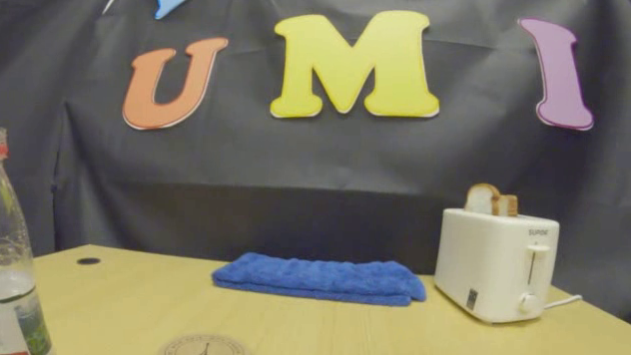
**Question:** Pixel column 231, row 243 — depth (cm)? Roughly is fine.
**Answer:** Approximately 74 centimetres.

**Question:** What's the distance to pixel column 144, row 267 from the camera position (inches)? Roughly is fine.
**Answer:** That's 23 inches.

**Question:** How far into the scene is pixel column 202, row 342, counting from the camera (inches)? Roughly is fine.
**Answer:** Depth: 11 inches.

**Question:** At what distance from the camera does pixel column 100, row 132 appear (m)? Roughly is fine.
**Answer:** It's roughly 0.80 metres from the lens.

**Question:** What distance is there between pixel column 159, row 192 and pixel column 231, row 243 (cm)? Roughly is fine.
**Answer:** Approximately 24 centimetres.

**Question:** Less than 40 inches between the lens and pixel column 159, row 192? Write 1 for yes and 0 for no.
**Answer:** 1

